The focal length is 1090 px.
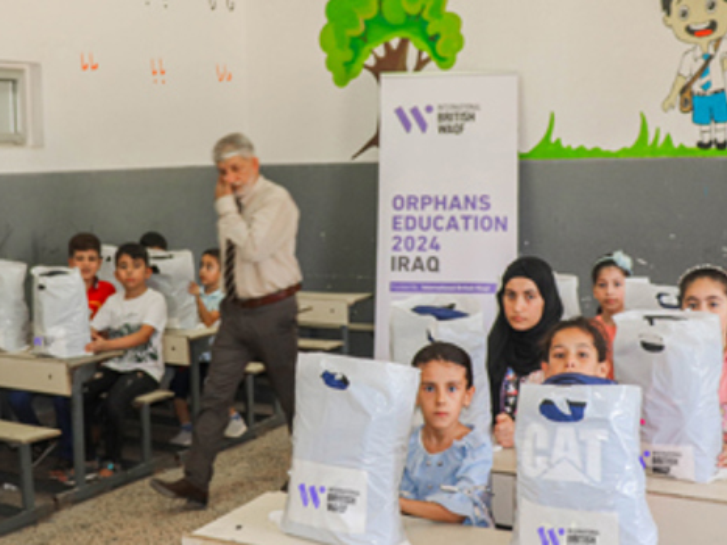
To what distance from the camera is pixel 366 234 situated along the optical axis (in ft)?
23.3

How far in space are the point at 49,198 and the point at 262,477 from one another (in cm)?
199

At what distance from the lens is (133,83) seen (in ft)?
20.4

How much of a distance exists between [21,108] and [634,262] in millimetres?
3555

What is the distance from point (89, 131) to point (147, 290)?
1.36m

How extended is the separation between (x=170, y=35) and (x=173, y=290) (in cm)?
189

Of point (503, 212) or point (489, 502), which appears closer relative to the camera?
point (489, 502)

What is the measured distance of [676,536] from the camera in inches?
97.6

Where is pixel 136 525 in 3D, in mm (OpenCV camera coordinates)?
(-889, 991, 4203)

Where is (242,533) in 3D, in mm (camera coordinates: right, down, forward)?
(-258, 555, 2302)

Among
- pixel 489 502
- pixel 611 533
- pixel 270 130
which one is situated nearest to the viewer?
pixel 611 533

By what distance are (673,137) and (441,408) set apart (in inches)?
158

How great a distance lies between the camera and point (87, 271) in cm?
525

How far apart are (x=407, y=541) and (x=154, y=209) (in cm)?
453

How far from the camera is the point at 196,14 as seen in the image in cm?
668

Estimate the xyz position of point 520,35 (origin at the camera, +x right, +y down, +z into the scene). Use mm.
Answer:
(920, -1396, 6478)

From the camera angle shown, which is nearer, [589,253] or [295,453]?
[295,453]

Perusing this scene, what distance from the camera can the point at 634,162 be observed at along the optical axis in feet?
20.8

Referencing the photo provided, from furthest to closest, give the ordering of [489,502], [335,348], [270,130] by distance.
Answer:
[270,130], [335,348], [489,502]

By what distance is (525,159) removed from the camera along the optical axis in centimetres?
657

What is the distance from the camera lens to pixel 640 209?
6.37 meters

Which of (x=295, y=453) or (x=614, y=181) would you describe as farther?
(x=614, y=181)

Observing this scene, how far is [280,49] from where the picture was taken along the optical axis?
7.09 metres
